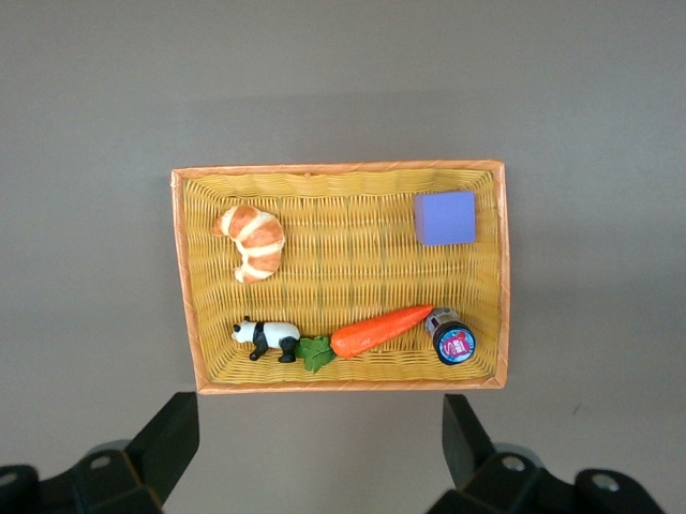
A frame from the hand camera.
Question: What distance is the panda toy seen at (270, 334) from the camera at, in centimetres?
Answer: Around 54.7 cm.

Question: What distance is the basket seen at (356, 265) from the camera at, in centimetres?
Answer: Around 56.3 cm.

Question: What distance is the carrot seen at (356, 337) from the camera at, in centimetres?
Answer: Around 54.2 cm.

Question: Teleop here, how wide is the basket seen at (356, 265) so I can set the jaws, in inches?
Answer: Looks like 10.9 in.

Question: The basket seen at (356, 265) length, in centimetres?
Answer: It comes to about 39.5 cm.

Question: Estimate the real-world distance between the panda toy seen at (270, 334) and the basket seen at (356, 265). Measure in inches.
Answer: Somewhere around 5.8 in.

